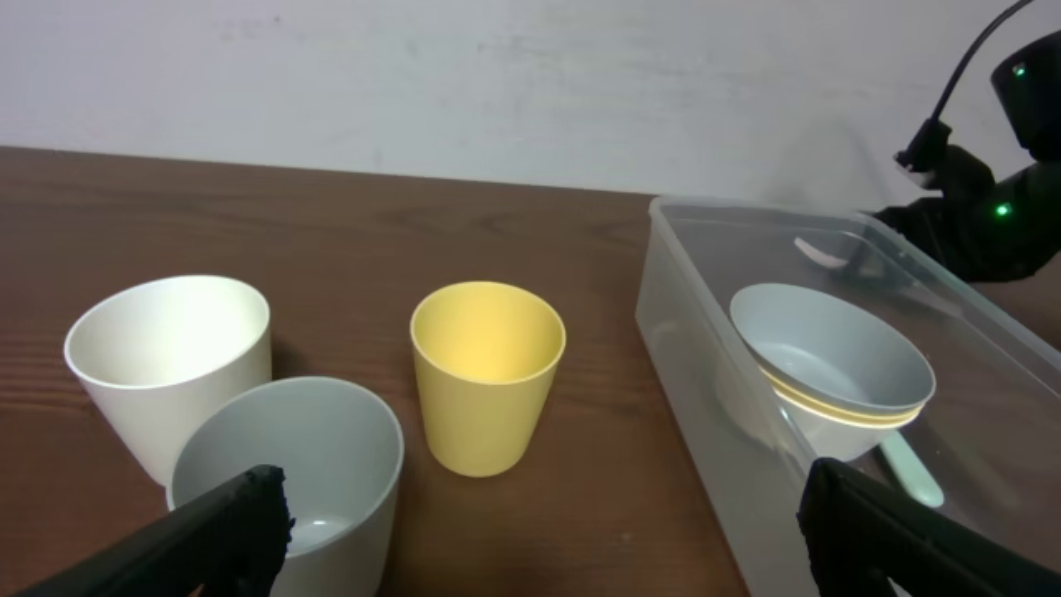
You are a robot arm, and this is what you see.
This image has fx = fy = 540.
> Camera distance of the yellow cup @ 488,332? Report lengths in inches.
11.9 in
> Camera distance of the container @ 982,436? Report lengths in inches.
12.2 in
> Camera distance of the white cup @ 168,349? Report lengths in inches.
10.5 in
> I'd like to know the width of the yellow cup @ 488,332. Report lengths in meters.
0.063 m
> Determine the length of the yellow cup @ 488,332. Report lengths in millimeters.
102 mm
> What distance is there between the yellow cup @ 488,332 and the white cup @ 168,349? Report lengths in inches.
6.3 in
